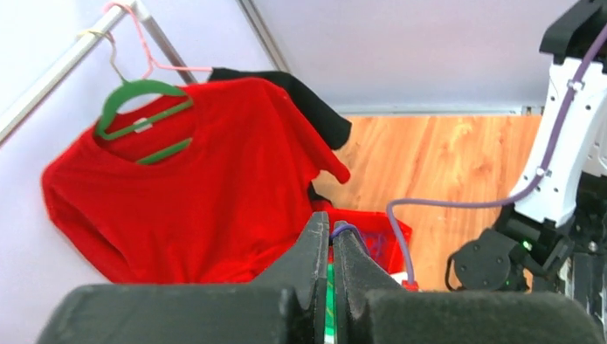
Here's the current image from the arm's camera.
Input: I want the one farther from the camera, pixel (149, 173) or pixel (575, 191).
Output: pixel (149, 173)
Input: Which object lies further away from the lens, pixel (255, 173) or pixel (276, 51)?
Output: pixel (276, 51)
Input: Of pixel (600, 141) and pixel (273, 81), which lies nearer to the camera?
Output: pixel (600, 141)
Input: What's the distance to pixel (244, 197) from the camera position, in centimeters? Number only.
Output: 76.6
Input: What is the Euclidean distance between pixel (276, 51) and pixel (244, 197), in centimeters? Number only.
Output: 49.4
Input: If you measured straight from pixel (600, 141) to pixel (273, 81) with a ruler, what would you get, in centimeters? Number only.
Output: 49.5
